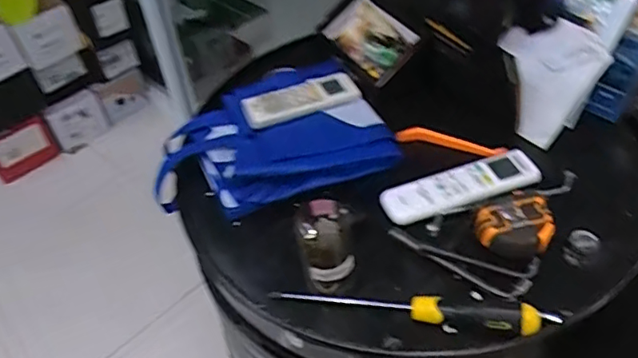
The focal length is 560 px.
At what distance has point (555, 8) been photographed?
2.274 ft

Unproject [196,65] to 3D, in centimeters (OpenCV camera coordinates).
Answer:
(-52.4, -48.7, 239.1)

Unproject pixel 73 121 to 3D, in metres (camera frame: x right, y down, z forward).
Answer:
(-0.971, -0.226, 2.218)

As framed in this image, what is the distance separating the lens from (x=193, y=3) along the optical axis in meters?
2.412

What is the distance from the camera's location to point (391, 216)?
61.0 cm

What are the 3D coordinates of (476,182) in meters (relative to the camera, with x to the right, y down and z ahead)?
(0.176, 0.004, 0.627)

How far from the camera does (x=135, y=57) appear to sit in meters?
2.188

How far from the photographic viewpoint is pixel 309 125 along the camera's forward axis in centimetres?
72.0

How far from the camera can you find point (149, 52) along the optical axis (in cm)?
218.4

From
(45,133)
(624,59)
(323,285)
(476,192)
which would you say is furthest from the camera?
(45,133)

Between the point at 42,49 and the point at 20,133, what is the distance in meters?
0.354

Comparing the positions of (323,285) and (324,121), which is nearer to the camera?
(323,285)

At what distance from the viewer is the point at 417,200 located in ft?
2.023

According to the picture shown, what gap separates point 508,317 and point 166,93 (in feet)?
6.718

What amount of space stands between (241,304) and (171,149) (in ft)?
0.861

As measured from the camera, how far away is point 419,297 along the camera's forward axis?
53.7cm

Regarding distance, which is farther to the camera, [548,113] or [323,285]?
[548,113]

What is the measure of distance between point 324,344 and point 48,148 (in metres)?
2.027

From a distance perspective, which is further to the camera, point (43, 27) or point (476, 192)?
point (43, 27)

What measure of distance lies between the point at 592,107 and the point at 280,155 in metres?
0.408

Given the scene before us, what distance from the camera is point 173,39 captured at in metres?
2.172

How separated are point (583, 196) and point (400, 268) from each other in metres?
0.319

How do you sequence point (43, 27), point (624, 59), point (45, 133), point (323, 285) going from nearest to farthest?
point (323, 285)
point (624, 59)
point (43, 27)
point (45, 133)
